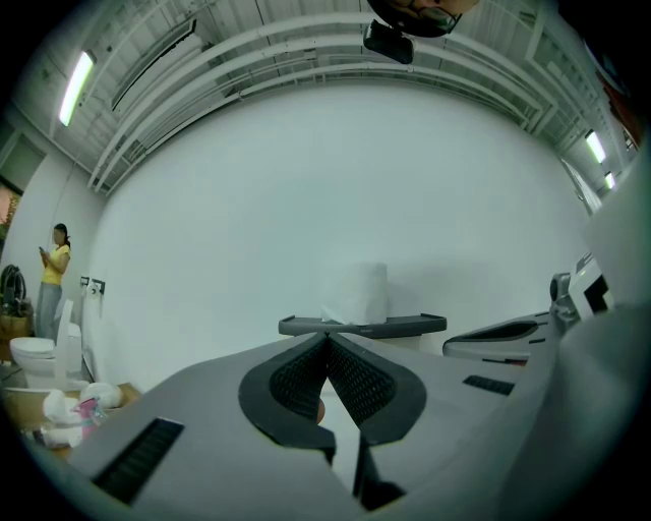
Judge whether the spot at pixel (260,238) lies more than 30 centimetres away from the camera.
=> Yes
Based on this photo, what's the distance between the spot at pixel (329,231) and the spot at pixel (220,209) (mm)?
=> 421 millimetres
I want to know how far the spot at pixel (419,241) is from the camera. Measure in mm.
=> 361 millimetres
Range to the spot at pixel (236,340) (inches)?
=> 13.2 inches
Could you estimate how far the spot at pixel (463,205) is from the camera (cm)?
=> 38.1 centimetres
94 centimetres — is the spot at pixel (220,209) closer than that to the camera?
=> Yes
